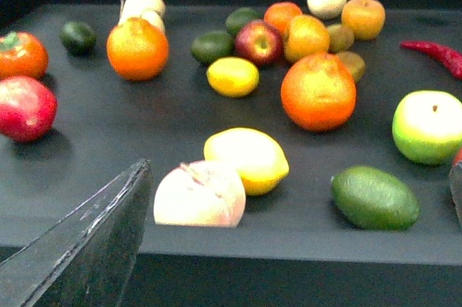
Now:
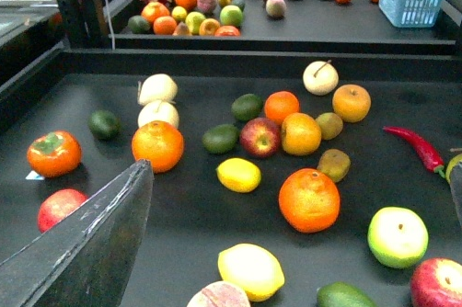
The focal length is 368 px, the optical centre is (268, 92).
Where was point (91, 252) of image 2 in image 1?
on the gripper
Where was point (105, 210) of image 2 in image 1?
on the gripper
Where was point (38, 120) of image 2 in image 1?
hidden
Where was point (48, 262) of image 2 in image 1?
on the gripper
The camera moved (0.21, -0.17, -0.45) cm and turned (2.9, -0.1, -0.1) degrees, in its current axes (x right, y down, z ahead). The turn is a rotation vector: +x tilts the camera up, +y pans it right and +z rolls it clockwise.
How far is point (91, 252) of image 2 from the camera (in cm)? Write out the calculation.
In image 1: it moves with the camera, so can't triangulate
Depth ≈ 7.1 cm
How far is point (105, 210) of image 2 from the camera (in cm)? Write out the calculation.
In image 1: it moves with the camera, so can't triangulate
Depth ≈ 7.7 cm
